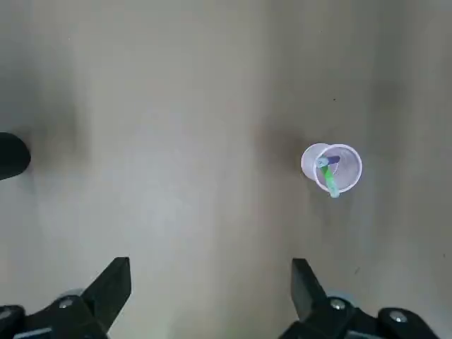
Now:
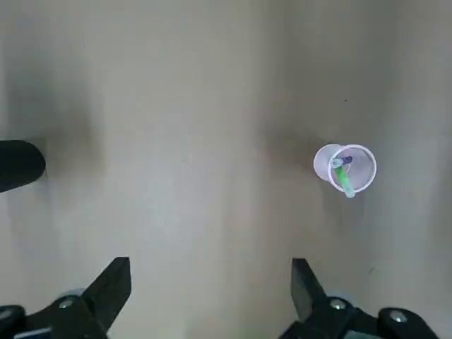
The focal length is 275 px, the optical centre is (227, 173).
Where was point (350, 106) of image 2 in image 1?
[338, 107]
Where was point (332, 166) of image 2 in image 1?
[317, 165]
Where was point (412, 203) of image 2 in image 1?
[398, 205]
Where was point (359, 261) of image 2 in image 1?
[344, 261]
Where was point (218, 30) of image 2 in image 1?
[207, 27]
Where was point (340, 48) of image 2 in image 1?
[329, 48]
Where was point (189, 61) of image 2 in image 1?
[178, 57]
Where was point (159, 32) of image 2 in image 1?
[148, 27]
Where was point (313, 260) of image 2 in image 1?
hidden
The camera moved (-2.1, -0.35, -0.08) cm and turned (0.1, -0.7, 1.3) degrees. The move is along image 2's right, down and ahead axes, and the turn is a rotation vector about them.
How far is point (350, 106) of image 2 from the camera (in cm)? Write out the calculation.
Match in image 1: (338, 107)
Lens distortion: small
With the camera's turn undone = (338, 107) rotated by (-0.1, 0.7, -1.3) degrees = (340, 105)
Shift in x = 340 − 350 = -10 px
Pixels from centre = 340 − 227 = 113 px
Depth = (focal length × move right − pixels from centre × move ahead) / shift = (275 × (-2.1) − 113 × (-0.08)) / (-10) = (-577.5 − (-9.04)) / (-10) = -568.46 / (-10) = 56.8 cm
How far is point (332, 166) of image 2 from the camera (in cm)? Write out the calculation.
Match in image 1: (317, 165)
Lens distortion: small
With the camera's turn undone = (317, 165) rotated by (-0.1, 0.7, -1.3) degrees = (321, 163)
Shift in x = 321 − 332 = -11 px
Pixels from centre = 321 − 227 = 94 px
Depth = (focal length × move right − pixels from centre × move ahead) / shift = (275 × (-2.1) − 94 × (-0.08)) / (-11) = (-577.5 − (-7.52)) / (-11) = -569.98 / (-11) = 51.8 cm
